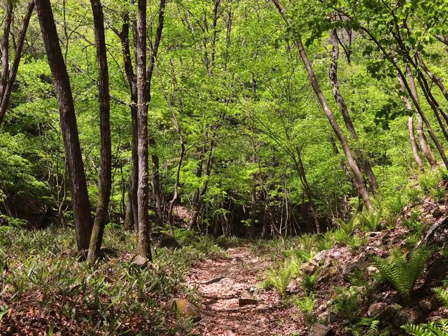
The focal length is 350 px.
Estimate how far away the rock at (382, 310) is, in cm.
441.4
